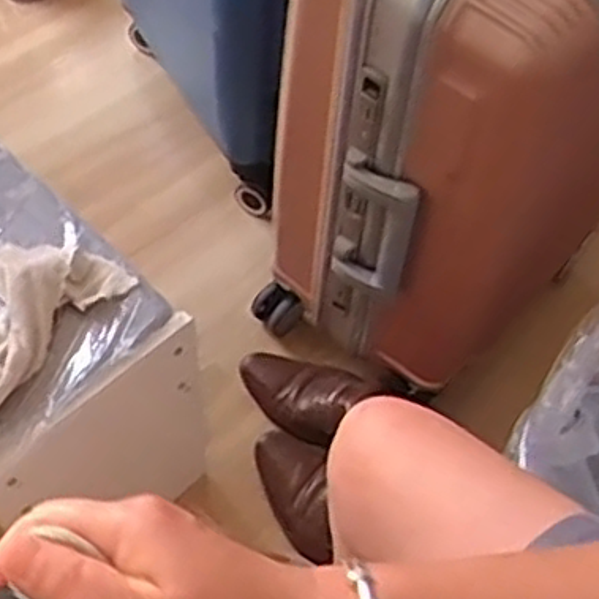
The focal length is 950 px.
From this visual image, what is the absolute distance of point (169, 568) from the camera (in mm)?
329

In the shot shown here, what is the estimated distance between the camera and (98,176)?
1392 millimetres

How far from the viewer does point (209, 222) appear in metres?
1.389

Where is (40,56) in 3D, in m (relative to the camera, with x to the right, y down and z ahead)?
(-0.489, -0.459, 1.781)

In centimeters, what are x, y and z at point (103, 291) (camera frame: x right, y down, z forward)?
(-16.9, -0.7, 81.6)

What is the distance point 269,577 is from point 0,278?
52.8 cm

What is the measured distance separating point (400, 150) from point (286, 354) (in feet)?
1.469

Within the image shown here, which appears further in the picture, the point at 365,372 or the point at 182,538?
the point at 365,372

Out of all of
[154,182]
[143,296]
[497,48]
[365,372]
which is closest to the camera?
[497,48]

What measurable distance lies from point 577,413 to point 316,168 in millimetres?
363

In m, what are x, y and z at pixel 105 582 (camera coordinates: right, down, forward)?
(-0.066, 0.096, 0.325)

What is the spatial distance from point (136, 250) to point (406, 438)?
2.816 ft

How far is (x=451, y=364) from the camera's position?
3.501 feet

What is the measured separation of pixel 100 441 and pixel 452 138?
0.570 m

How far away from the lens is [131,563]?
0.331 m

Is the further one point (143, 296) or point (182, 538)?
point (143, 296)

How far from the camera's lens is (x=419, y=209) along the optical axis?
34.03 inches

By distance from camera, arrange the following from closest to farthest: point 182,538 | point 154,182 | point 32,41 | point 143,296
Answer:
point 182,538
point 143,296
point 154,182
point 32,41

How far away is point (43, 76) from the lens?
180.7 centimetres

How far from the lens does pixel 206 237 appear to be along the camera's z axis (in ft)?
4.585

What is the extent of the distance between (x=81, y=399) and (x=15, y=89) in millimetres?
1236

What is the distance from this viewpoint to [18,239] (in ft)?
2.850
